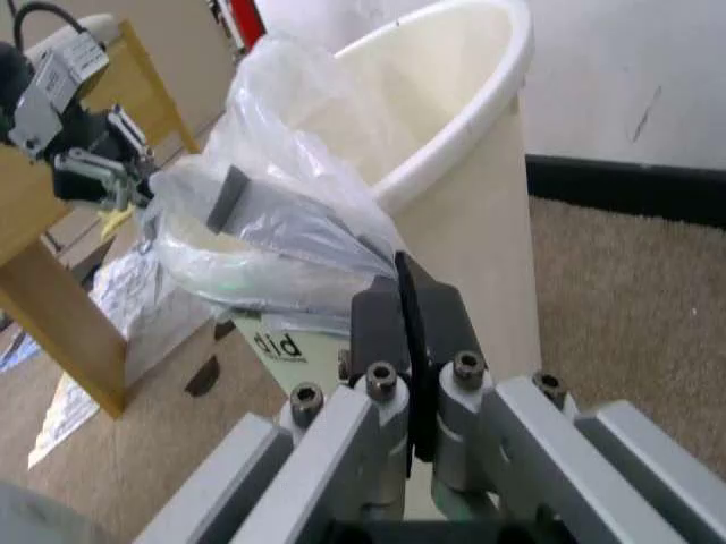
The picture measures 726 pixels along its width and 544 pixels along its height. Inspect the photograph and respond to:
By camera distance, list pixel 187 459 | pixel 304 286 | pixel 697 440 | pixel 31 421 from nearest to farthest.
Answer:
pixel 304 286, pixel 697 440, pixel 187 459, pixel 31 421

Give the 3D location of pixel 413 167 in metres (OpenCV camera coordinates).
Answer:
(0.022, -0.032, 0.146)

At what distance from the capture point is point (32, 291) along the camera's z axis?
1.924ft

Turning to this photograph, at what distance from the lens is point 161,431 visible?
23.31 inches

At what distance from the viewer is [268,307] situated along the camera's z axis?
0.159 metres

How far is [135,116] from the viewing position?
0.586 meters

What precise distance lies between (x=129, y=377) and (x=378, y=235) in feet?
2.529

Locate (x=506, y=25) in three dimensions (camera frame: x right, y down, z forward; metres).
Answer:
(0.087, -0.109, 0.212)

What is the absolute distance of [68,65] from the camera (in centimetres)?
30.1

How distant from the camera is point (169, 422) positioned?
59.7 cm

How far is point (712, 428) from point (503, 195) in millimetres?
250

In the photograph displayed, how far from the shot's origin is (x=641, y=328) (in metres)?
0.356

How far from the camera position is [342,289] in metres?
0.148

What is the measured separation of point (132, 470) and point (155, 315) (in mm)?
342

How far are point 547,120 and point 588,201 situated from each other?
0.310 ft

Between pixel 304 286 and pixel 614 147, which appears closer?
pixel 304 286

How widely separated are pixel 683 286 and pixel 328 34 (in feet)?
2.138

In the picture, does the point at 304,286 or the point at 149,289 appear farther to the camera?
the point at 149,289

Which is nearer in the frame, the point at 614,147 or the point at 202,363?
the point at 614,147

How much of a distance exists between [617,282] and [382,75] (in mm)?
305

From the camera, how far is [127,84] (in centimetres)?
56.8

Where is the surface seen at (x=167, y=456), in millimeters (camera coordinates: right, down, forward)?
(-285, 205, 551)

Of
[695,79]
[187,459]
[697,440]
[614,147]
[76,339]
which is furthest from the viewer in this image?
[76,339]
